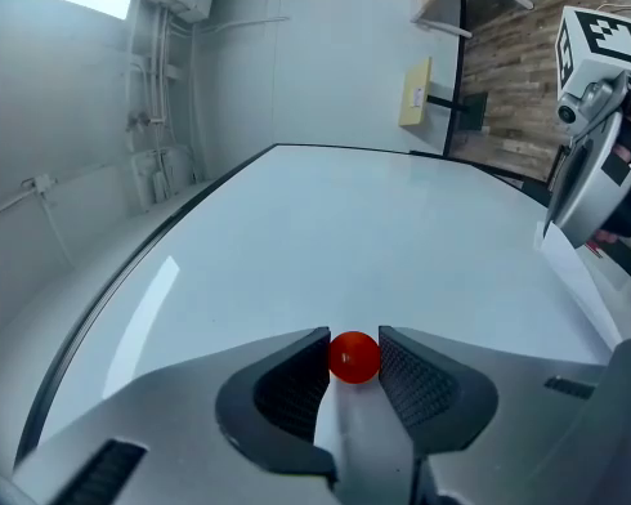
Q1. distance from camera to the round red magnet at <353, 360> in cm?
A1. 10.9 cm

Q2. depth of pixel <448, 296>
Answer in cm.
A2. 14.0 cm

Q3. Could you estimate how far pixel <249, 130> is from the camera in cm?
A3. 203.3 cm

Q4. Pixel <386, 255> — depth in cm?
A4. 18.6 cm

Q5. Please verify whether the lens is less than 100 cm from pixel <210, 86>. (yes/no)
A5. no

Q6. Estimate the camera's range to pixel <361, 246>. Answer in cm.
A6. 19.8 cm

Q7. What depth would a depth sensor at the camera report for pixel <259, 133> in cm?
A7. 204.7 cm

